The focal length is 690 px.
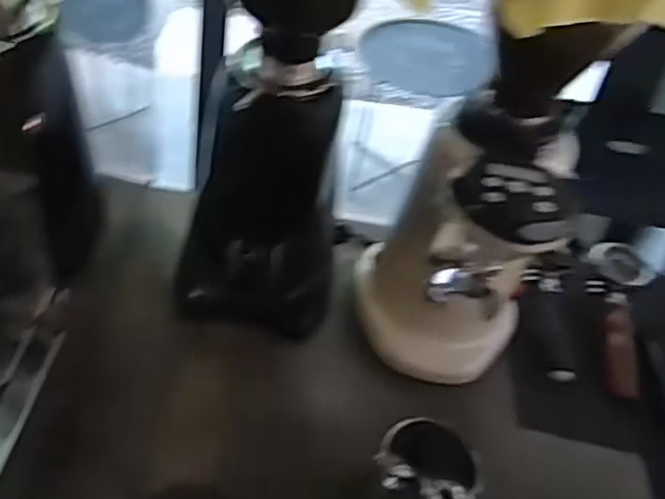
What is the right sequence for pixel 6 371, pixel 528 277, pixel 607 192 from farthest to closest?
pixel 607 192 > pixel 528 277 > pixel 6 371

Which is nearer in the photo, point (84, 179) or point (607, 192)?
point (84, 179)

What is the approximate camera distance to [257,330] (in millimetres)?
931

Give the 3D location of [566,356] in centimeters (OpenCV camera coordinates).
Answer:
(29.2, 13.5, 99.9)

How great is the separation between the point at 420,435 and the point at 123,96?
109.6 cm

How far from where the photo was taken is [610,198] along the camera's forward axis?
6.013 feet

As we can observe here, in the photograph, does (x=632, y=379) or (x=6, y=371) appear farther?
(x=632, y=379)

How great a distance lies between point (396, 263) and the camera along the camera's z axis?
972 millimetres

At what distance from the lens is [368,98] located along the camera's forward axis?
2.42m

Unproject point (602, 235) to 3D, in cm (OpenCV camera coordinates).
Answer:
(63.4, -4.2, 187.0)

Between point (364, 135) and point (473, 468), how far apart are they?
1804 millimetres

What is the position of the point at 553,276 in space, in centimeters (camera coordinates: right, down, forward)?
(29.4, 3.4, 105.2)

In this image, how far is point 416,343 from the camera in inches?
37.83

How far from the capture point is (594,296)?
1047 mm

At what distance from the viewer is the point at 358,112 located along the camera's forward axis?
7.968ft

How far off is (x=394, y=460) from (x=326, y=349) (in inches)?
9.76

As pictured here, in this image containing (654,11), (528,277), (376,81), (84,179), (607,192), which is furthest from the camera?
(376,81)

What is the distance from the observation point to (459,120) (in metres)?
0.78

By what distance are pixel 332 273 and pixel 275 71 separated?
1.112ft

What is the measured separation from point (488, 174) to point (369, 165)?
1690 millimetres

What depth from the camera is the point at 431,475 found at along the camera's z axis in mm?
743

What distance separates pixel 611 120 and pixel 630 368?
911 mm

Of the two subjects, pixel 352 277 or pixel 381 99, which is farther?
pixel 381 99
